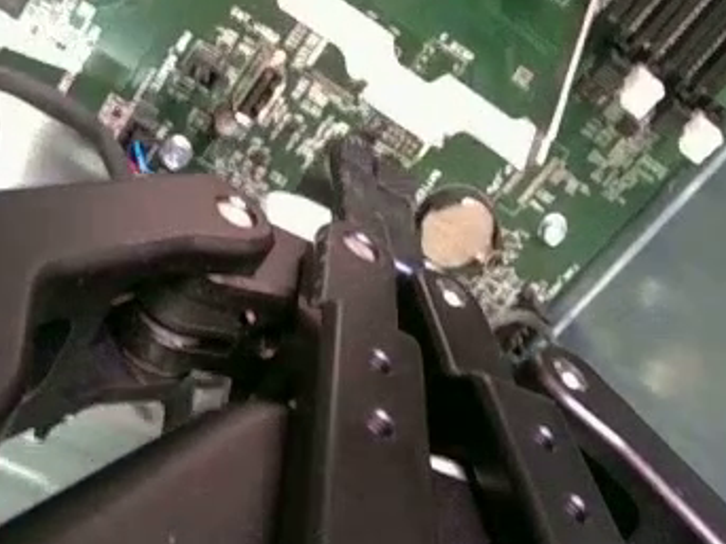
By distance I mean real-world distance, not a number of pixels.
range the spot at <178, 246> to the spot at <379, 299> - 3 centimeters
range the spot at <619, 418> to the spot at <369, 43> - 11 centimeters
range the spot at <233, 439> to the spot at <479, 147> - 14 centimeters
the spot at <369, 43> vs the spot at <509, 509> farther - the spot at <369, 43>
the spot at <233, 439> z-depth - 8 centimeters
